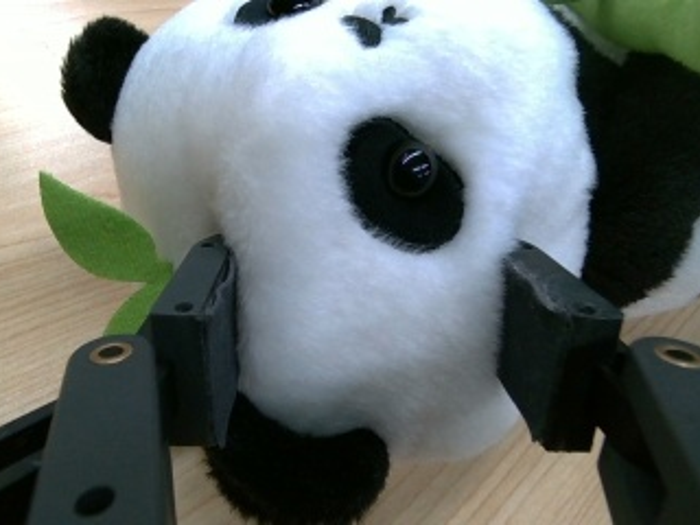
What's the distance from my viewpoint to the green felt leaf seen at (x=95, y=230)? It's roughly 129 mm from the lens.
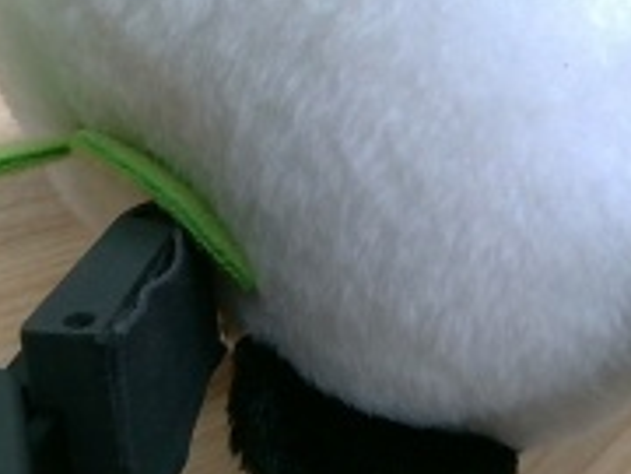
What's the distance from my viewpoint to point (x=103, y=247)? It's roughly 86 mm from the lens.
